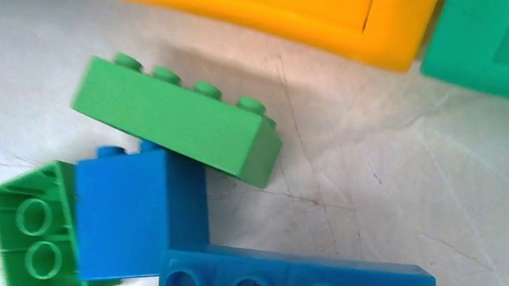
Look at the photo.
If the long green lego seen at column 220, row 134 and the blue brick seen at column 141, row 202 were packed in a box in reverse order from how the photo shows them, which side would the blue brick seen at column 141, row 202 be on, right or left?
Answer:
Right
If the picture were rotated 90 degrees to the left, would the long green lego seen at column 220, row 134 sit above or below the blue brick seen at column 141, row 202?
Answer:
Above
